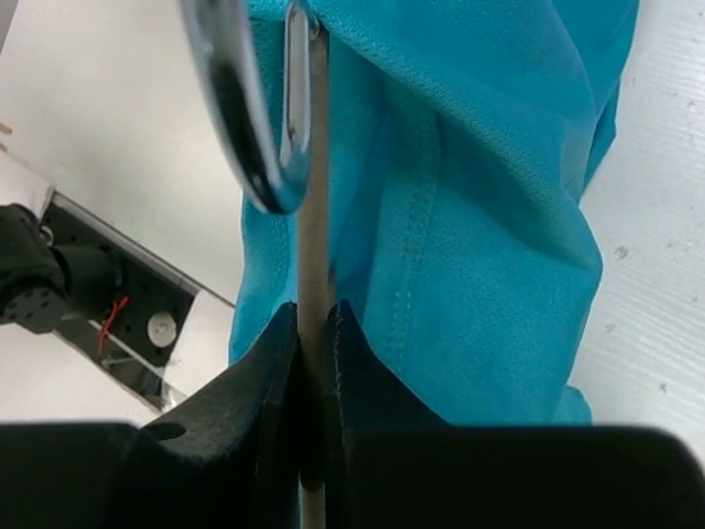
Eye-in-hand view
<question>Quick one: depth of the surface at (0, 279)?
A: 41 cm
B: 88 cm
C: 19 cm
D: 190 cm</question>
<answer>A</answer>
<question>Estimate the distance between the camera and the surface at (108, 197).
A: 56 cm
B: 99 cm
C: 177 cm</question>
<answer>A</answer>
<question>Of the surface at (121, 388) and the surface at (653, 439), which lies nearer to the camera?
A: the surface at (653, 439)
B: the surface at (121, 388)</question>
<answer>A</answer>
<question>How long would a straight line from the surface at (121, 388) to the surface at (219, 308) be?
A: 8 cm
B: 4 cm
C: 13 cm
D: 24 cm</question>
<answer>C</answer>
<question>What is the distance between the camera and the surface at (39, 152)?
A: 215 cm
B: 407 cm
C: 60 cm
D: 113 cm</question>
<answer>C</answer>
